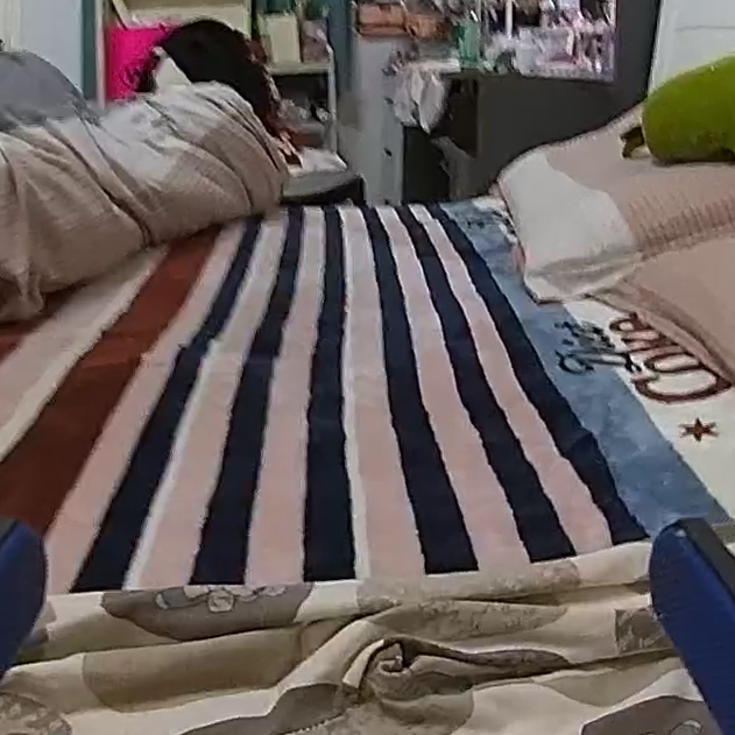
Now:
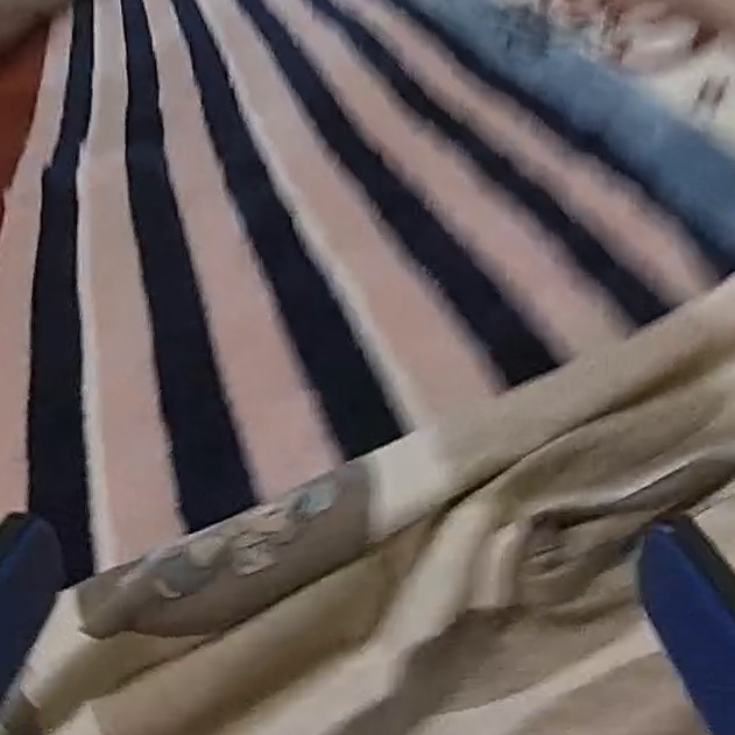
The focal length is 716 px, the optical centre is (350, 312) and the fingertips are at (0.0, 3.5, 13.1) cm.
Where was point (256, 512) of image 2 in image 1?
[234, 586]
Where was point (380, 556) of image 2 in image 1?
[296, 631]
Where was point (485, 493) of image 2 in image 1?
[372, 618]
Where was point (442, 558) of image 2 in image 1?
[331, 646]
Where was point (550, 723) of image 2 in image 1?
out of view
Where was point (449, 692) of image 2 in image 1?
[305, 726]
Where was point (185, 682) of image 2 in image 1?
[145, 658]
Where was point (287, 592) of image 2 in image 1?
[232, 631]
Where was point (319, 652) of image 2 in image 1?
[236, 676]
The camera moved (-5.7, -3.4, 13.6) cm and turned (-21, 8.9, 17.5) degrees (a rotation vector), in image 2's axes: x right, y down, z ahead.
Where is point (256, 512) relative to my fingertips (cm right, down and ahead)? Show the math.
Same point in image 1: (234, 586)
Lens distortion: too large to triangulate
Depth by eye ≈ 22.1 cm
Right of the camera ≈ -3.0 cm
Down from the camera ≈ 6.4 cm
From the fingertips = (right, down, depth) − fingertips = (-3.0, 6.4, 22.1) − (0.0, 3.5, 13.1) = (-3.0, 2.9, 9.0) cm
Between the fingers? no
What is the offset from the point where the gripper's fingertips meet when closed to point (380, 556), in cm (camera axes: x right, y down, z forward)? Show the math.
Same point in image 1: (296, 631)
Lens distortion: too large to triangulate
Depth by eye ≈ 20.7 cm
Right of the camera ≈ 0.9 cm
Down from the camera ≈ 7.3 cm
From the fingertips = (right, down, depth) − fingertips = (0.9, 7.3, 20.7) − (0.0, 3.5, 13.1) = (0.9, 3.8, 7.6) cm
Between the fingers? no
